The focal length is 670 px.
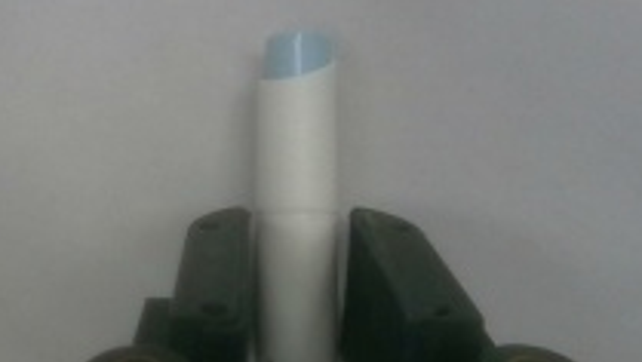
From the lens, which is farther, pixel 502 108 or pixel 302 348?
pixel 502 108

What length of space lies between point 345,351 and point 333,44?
0.177 feet

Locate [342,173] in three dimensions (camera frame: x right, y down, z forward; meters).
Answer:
(0.003, -0.001, 0.115)

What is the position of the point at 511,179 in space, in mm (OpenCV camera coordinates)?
(32, 0, 118)

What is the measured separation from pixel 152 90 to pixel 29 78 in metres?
0.021

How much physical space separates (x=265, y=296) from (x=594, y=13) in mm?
79

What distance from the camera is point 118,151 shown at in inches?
4.36

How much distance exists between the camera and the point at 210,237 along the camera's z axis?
0.085 metres

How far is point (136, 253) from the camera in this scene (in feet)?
0.359

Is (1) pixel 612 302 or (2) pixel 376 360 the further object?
(1) pixel 612 302

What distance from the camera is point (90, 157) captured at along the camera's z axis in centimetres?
11.0

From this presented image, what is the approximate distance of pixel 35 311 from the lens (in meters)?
0.106

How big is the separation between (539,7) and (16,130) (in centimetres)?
9.2

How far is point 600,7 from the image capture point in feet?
0.404

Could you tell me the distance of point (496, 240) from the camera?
0.382 feet

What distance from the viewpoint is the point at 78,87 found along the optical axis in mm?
111

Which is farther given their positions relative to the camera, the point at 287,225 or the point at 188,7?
the point at 188,7

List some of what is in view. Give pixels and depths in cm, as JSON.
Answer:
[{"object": "white pen", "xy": [296, 228], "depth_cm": 8.5}]
